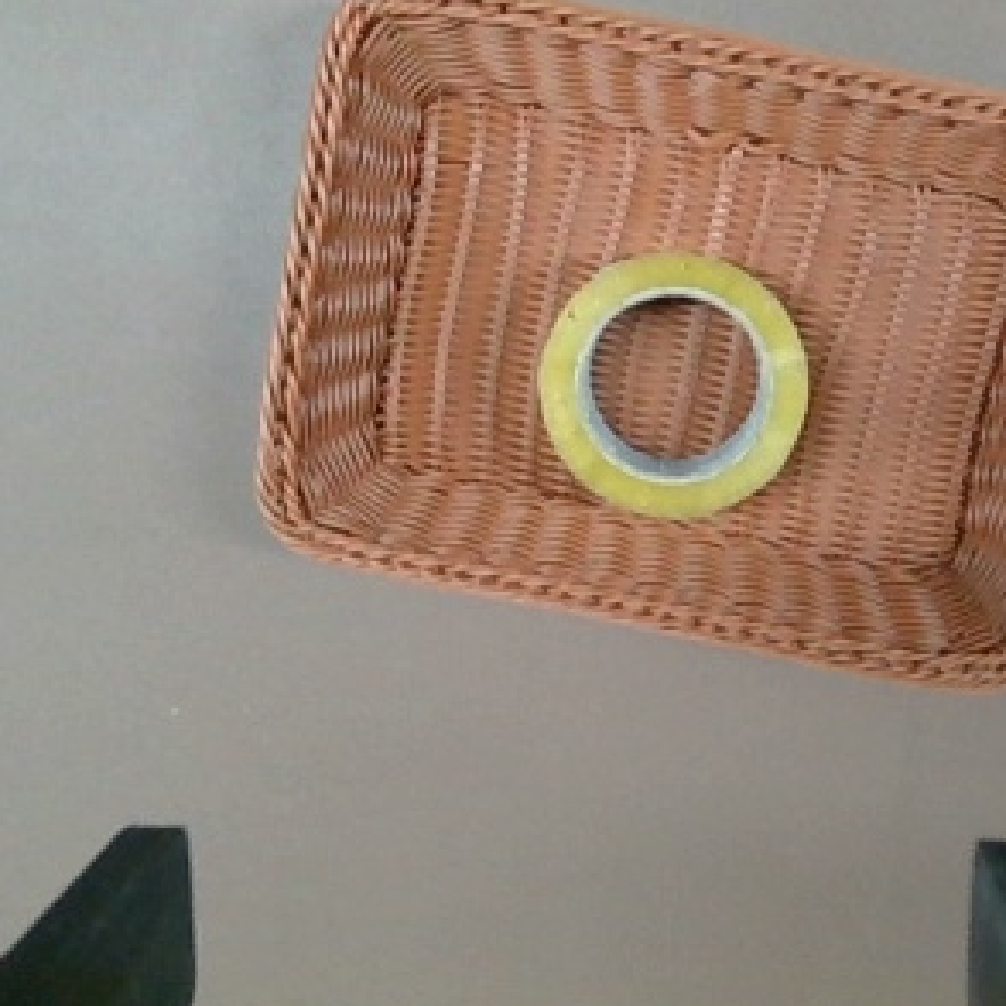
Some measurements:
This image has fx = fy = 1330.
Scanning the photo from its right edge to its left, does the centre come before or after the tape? after
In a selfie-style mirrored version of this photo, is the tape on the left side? yes
